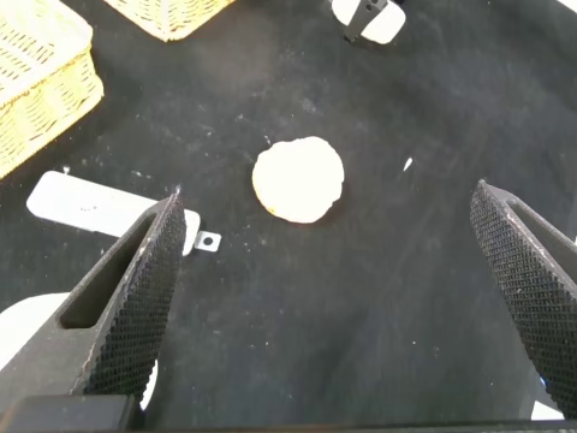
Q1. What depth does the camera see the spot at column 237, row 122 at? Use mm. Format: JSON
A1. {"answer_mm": 384}

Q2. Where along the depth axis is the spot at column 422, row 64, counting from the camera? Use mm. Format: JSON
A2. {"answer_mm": 480}

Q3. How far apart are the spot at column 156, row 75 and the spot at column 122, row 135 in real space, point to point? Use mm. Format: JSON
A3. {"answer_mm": 79}

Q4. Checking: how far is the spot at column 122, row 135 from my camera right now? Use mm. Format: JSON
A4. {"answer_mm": 349}

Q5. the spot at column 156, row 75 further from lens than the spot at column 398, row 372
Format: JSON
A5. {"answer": true}

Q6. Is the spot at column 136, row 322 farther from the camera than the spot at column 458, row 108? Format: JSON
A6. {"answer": false}

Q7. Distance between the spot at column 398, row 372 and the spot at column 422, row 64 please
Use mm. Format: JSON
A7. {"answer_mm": 367}

